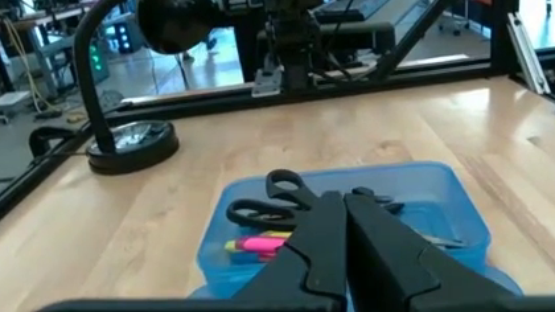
Question: Is the spot at (216, 132) farther from the camera than the spot at (0, 130), or is it the other way around?
(a) the spot at (0, 130)
(b) the spot at (216, 132)
Answer: a

Question: is the spot at (513, 89) further away than 20 in from cam
(a) Yes
(b) No
Answer: a

Question: In this photo, does the spot at (344, 40) lie less than 50 in from the point the shot was taken from?
(a) No
(b) Yes
Answer: b

Question: From where this photo was taken, how far away is the spot at (514, 73)?
(a) 64.6 in
(b) 26.8 in
(c) 41.6 in
Answer: b

Question: Which is at a greater distance from the camera, the spot at (539, 177) or the spot at (496, 267)?
(a) the spot at (539, 177)
(b) the spot at (496, 267)
Answer: a

Question: Can you estimate how far the spot at (513, 89) is from the spot at (216, 132)?
(a) 11.2 in
(b) 18.4 in
Answer: b

